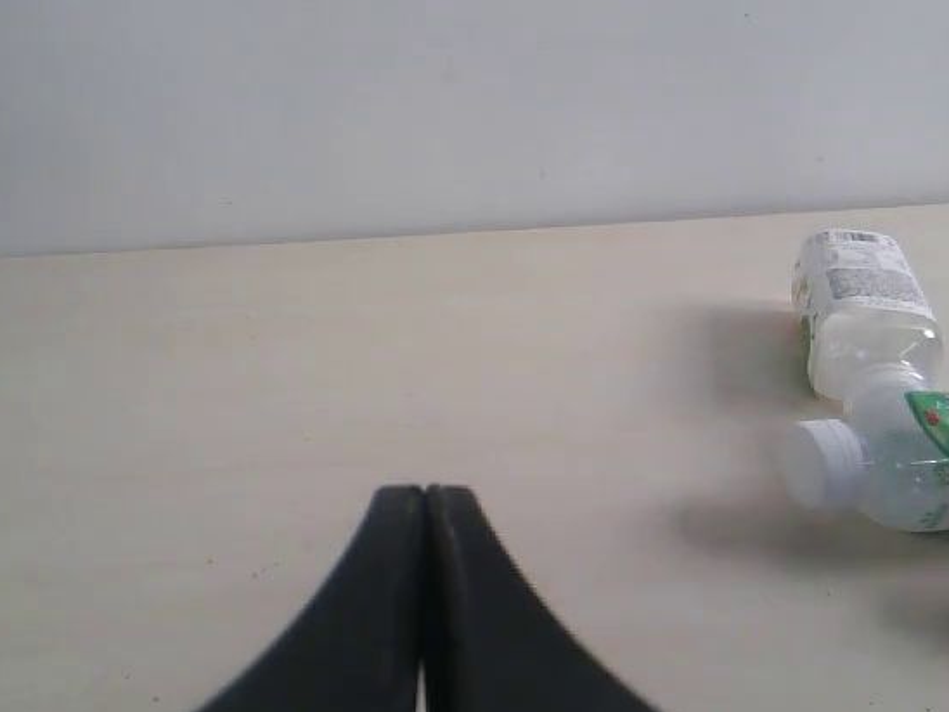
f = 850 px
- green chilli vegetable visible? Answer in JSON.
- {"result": false}
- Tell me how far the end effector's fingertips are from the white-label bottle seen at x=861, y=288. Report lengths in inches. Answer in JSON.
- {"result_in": 17.5}
